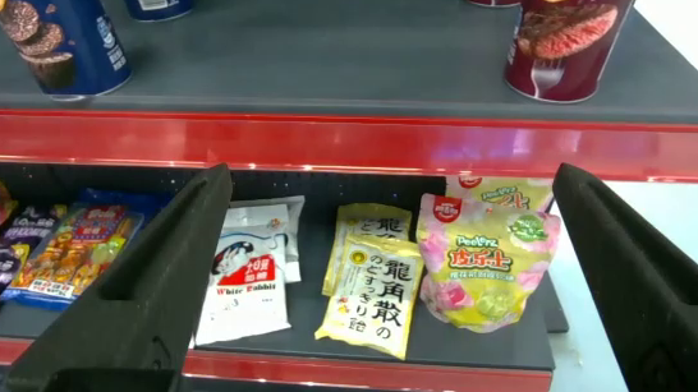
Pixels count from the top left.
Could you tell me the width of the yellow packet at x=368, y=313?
11.9 cm
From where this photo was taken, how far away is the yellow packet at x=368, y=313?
61.4 cm
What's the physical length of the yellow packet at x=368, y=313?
17.3 cm
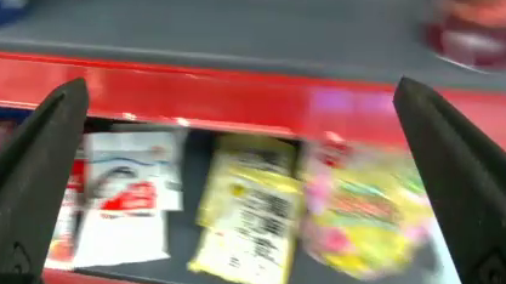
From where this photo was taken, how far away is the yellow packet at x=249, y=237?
59.3 cm
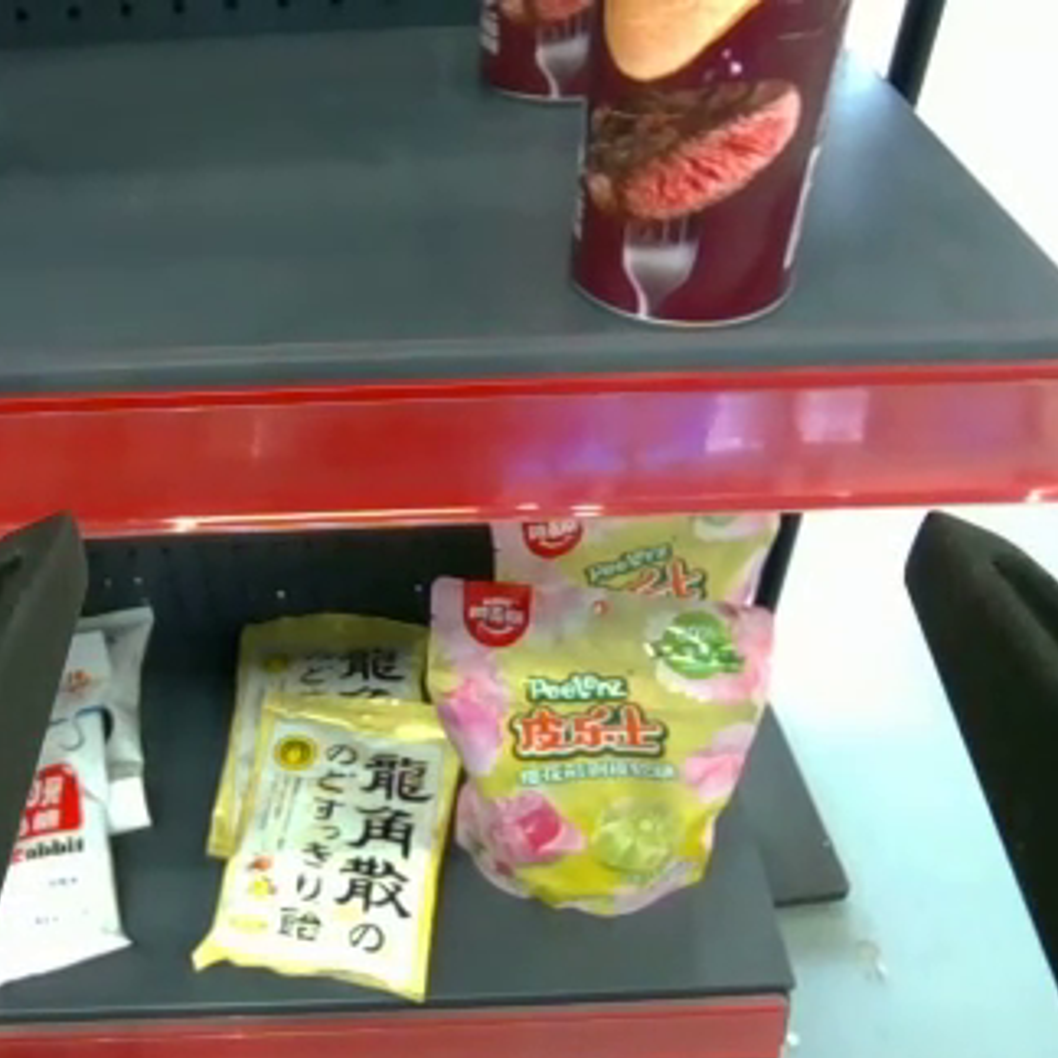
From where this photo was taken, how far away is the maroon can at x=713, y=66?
24.5 cm
